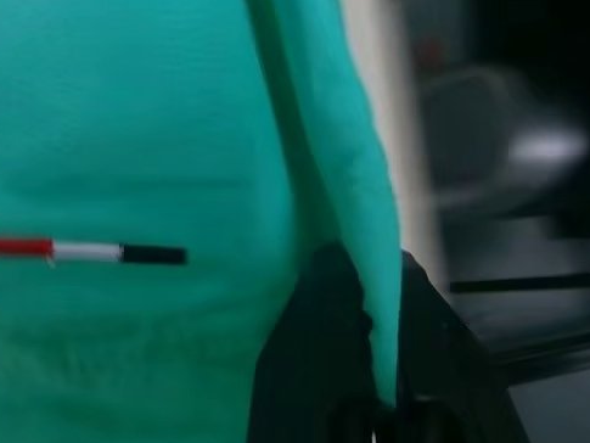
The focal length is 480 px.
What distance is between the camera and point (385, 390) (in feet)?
0.200

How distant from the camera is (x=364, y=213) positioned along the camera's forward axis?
0.067 meters

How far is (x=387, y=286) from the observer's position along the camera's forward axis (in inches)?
2.58

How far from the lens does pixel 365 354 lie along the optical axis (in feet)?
0.206

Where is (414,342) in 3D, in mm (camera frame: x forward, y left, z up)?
(61, -15, -16)

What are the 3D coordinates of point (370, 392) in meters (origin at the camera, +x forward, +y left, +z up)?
(0.059, -0.009, -0.021)

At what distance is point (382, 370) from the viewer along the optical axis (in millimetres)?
63

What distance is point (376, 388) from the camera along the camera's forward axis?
61 millimetres

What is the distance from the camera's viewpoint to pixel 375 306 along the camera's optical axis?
0.065 meters

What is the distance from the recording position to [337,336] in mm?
65

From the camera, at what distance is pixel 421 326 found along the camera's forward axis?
0.061m
